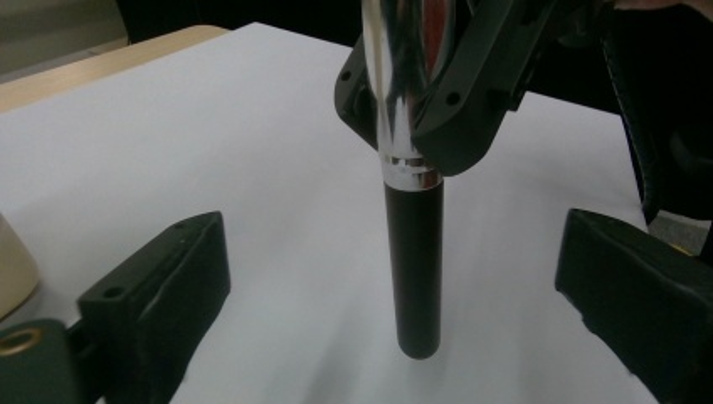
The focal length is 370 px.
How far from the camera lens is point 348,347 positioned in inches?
7.05

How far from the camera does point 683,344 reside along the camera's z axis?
6.1 centimetres

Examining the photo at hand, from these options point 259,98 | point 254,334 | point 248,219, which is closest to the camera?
point 254,334

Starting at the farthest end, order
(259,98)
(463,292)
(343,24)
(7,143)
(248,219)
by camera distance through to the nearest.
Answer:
(343,24) > (259,98) > (7,143) > (248,219) > (463,292)

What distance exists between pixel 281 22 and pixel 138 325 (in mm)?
1213

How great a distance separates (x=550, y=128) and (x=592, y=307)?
346mm

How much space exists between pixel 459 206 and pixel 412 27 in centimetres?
20.6

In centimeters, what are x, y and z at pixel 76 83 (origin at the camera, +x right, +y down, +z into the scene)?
(-29.8, -12.6, 38.4)

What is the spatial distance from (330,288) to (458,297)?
0.240ft

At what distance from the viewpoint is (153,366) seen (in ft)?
0.207

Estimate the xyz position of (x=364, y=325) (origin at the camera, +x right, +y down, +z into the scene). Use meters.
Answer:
(0.004, 0.064, 0.189)

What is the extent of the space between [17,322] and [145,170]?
12.0 centimetres

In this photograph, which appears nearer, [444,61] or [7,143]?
[444,61]

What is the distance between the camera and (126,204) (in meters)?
0.234

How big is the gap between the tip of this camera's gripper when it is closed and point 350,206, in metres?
0.144

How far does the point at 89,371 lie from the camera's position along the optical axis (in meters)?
0.056

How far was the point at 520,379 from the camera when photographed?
0.175 m

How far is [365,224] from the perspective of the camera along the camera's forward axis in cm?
24.5

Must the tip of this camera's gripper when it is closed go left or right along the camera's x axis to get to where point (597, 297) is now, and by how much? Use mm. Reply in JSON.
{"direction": "right", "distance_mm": 43}

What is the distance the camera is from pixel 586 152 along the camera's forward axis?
34.8cm

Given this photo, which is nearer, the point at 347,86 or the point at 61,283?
the point at 347,86

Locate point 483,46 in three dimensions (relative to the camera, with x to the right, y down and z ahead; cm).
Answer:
(2.8, -3.4, 8.0)

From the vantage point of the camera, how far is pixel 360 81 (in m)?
0.112

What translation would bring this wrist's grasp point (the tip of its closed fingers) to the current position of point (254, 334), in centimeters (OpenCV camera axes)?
(-6.0, 5.7, 6.5)

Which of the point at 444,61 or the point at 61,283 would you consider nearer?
the point at 444,61

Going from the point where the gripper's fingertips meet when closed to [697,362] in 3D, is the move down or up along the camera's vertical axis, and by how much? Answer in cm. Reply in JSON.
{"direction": "down", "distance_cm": 1.9}

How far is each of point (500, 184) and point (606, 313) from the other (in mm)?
229
